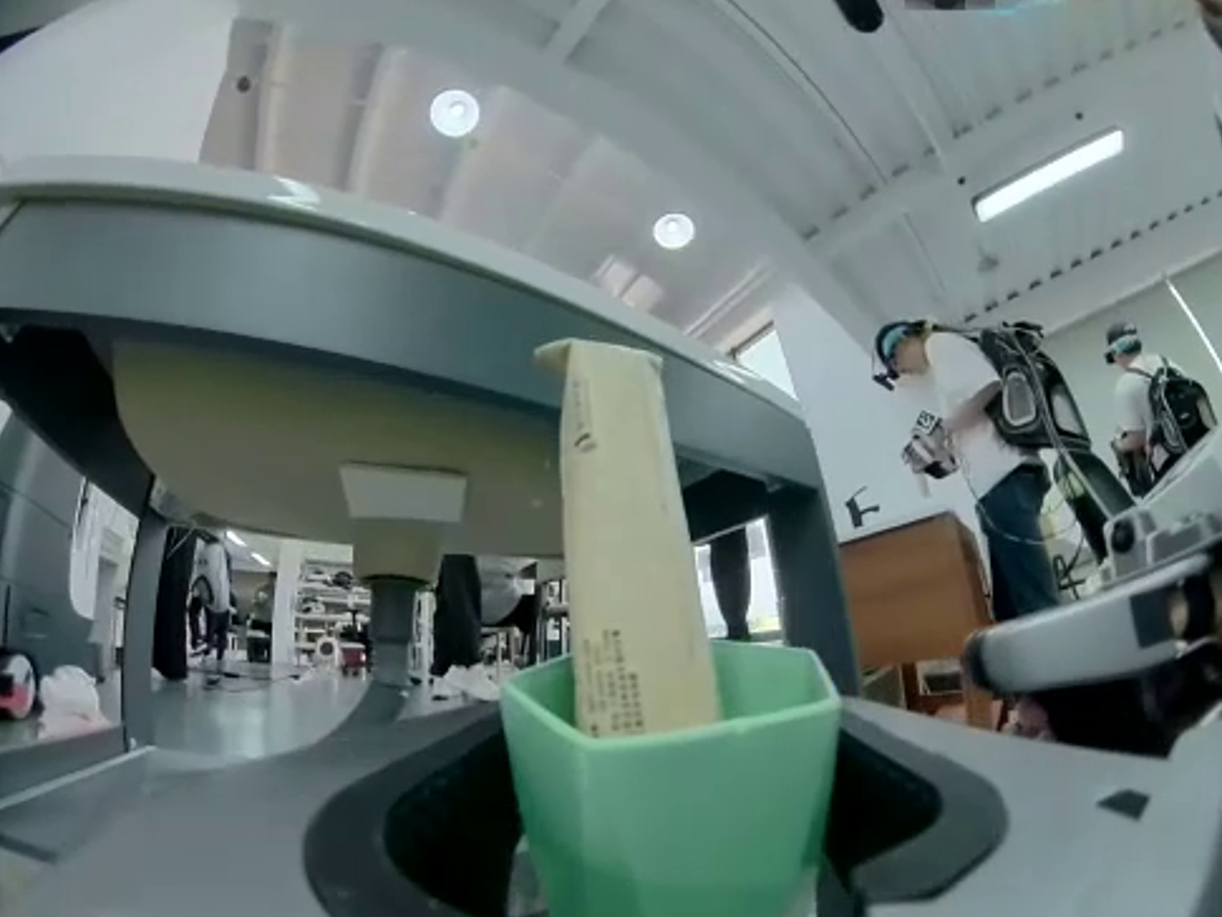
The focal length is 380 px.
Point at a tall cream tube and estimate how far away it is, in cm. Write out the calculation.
Pixel: (628, 560)
Endpoints: (562, 542), (687, 529)
Size in pixels = sqrt((687 - 562)^2 + (542 - 529)^2) = 126 px
Actual size: about 3.6 cm
Distance = focal length * actual size / size in pixels = 380 * 3.6 / 126 = 10.9 cm
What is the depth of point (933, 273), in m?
2.305
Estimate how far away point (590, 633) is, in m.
0.095
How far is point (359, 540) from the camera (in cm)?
25.6
